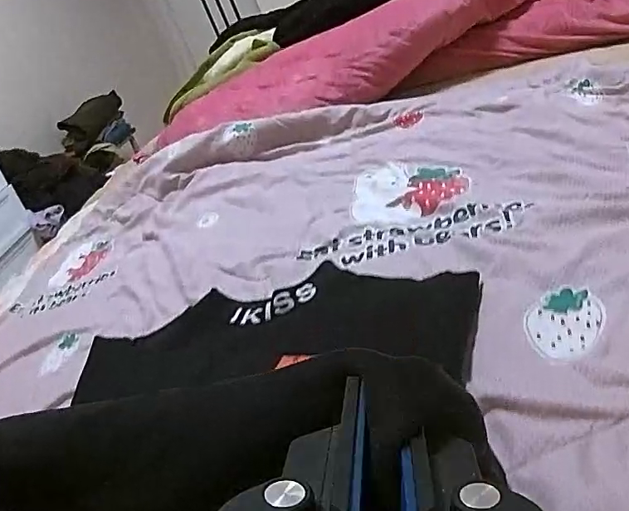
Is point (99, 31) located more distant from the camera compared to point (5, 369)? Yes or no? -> yes
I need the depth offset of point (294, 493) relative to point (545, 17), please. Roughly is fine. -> -0.80 m
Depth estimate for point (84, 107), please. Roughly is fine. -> 2.38 m
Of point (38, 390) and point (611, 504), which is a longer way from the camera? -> point (38, 390)
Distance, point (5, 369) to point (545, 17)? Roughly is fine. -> 1.15 m
